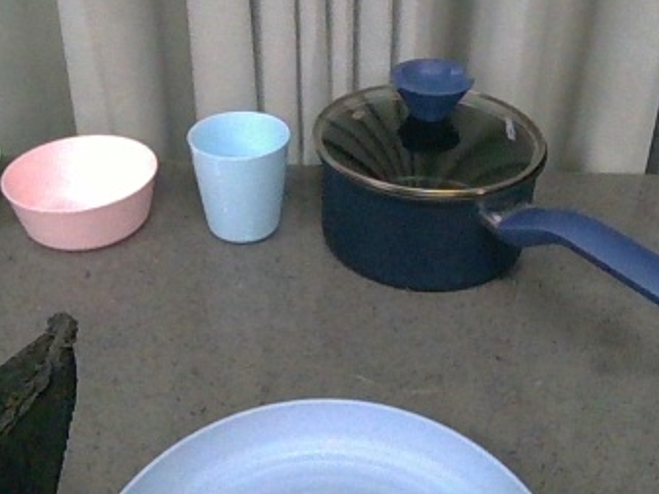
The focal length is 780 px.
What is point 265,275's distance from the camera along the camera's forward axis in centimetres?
58.4

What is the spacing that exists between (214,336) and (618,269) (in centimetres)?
25.8

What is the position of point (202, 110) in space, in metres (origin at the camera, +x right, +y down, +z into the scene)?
(-0.114, -0.123, 0.694)

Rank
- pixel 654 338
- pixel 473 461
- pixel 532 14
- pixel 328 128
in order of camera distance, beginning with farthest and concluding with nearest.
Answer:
pixel 532 14
pixel 328 128
pixel 654 338
pixel 473 461

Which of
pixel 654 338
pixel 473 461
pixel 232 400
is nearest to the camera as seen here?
pixel 473 461

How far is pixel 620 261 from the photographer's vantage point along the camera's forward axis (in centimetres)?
43.2

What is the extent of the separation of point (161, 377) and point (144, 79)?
0.985 ft

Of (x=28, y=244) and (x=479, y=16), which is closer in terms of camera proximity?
(x=28, y=244)

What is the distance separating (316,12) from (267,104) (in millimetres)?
98

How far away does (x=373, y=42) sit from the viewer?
2.121ft

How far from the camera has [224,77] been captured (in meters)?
0.66

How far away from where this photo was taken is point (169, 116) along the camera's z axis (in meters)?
0.72

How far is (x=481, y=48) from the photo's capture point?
0.67 m

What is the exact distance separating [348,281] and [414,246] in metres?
0.07

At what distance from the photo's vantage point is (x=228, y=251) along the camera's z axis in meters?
0.61

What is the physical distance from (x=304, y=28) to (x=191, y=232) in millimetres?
194

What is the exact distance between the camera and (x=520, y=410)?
474 millimetres

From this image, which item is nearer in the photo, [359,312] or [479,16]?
[359,312]

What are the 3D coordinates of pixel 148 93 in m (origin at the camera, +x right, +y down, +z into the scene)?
(-0.162, -0.138, 0.689)

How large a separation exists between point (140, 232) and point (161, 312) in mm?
107

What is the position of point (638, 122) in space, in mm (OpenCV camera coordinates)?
(275, -111, 687)

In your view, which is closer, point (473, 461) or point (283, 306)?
point (473, 461)

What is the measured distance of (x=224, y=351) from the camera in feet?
1.69
